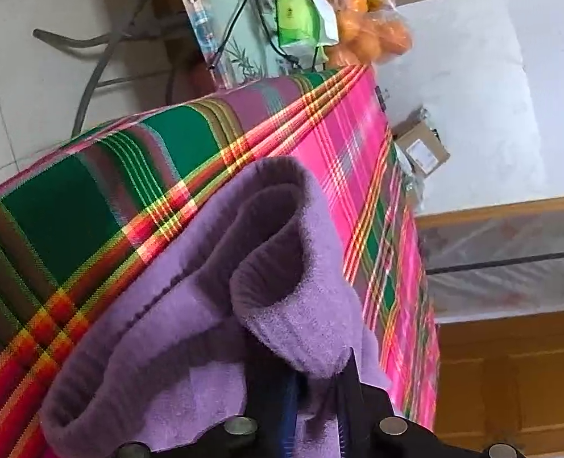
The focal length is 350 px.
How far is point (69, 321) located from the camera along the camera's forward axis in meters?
0.10

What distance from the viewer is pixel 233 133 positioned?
199mm

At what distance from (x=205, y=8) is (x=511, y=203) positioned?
1.47 m

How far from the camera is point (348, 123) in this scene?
391 mm

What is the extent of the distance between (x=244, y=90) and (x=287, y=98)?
0.169ft

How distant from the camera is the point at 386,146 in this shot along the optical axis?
0.58m

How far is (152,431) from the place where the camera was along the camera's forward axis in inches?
3.94

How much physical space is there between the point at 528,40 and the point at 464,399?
163.9 cm

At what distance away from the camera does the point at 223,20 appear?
0.41 metres

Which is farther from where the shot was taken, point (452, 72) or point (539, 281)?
point (539, 281)

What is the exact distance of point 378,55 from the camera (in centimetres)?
71.4

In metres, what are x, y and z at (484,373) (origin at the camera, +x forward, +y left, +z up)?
(1.442, -1.007, -0.711)

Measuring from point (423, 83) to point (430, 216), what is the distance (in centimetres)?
61.1

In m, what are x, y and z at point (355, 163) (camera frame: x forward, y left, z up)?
(0.391, -0.083, 0.076)

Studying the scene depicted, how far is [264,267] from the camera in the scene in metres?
0.12

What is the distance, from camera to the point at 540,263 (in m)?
1.59

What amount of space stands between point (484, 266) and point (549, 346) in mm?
607

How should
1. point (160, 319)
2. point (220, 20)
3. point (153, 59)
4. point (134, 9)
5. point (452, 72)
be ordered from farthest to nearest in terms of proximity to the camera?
point (452, 72) > point (153, 59) > point (134, 9) > point (220, 20) > point (160, 319)

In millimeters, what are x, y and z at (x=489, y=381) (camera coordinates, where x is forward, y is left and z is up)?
(1375, -1001, -728)

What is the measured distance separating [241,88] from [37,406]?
0.723 feet

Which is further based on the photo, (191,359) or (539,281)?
(539,281)

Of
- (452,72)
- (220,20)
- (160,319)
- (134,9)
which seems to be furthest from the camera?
(452,72)

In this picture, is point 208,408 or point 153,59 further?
point 153,59
